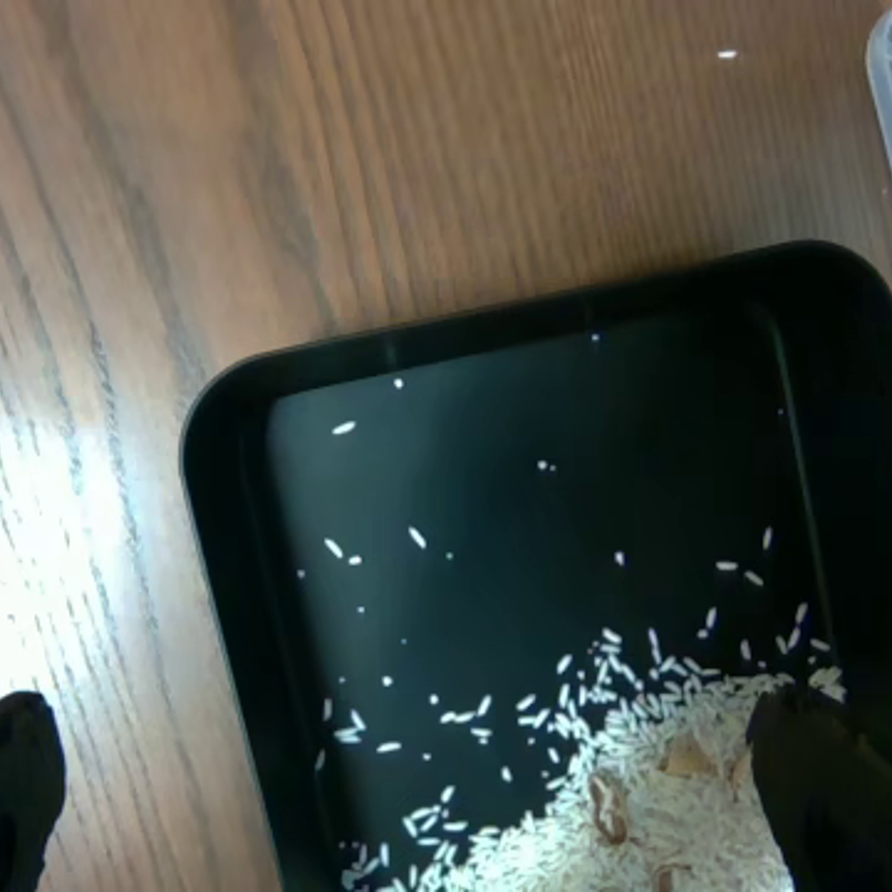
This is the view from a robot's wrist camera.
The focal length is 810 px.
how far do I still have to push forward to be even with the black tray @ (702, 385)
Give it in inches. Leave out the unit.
6.2
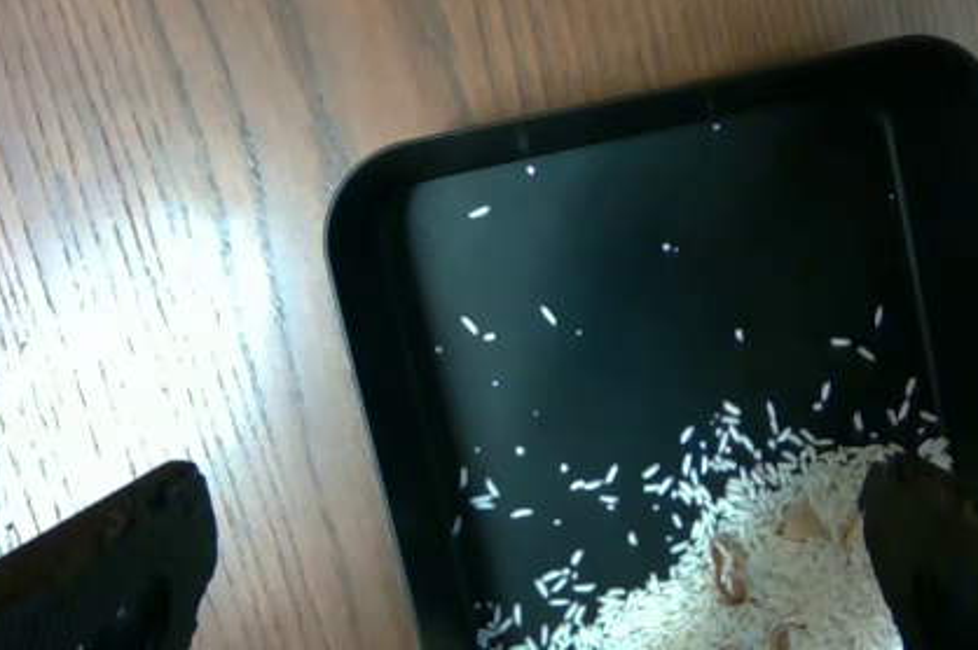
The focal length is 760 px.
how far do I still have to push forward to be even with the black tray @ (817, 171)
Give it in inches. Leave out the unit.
6.2
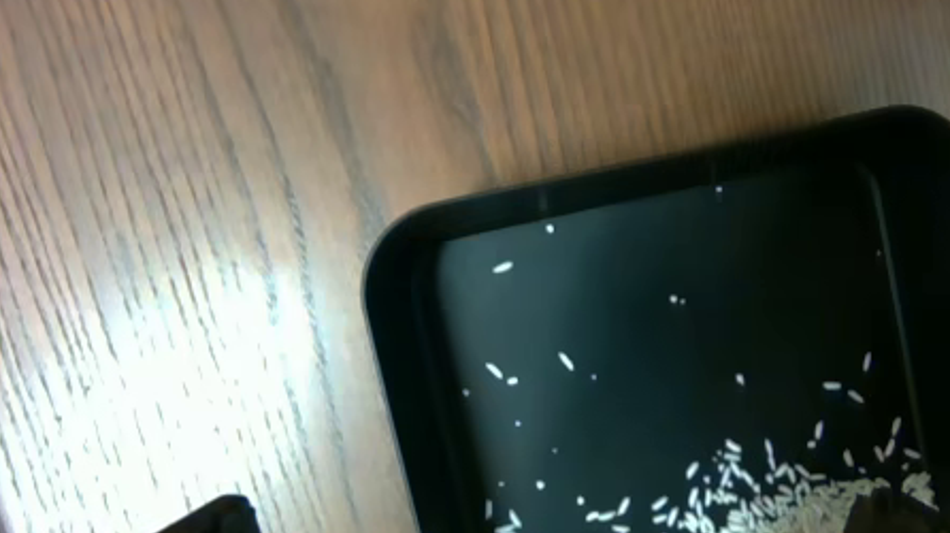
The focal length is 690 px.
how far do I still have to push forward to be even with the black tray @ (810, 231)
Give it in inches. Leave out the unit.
6.2
